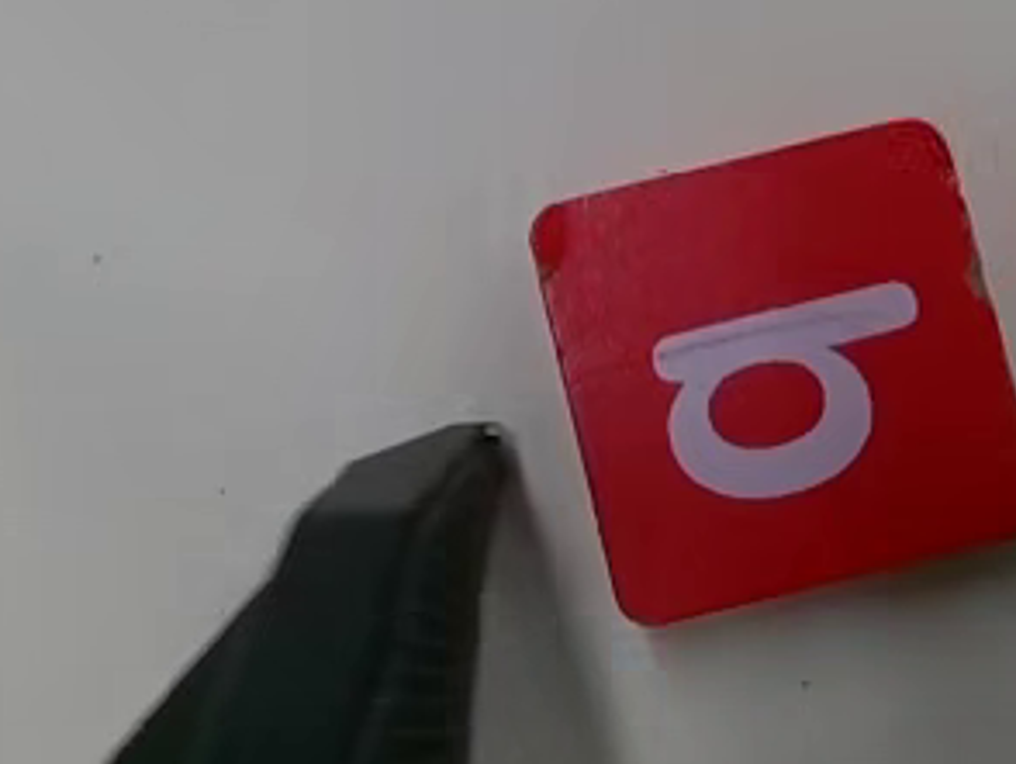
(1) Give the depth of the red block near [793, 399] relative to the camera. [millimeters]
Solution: 95 mm from the camera.
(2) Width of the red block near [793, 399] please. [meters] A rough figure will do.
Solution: Approximately 0.03 m.
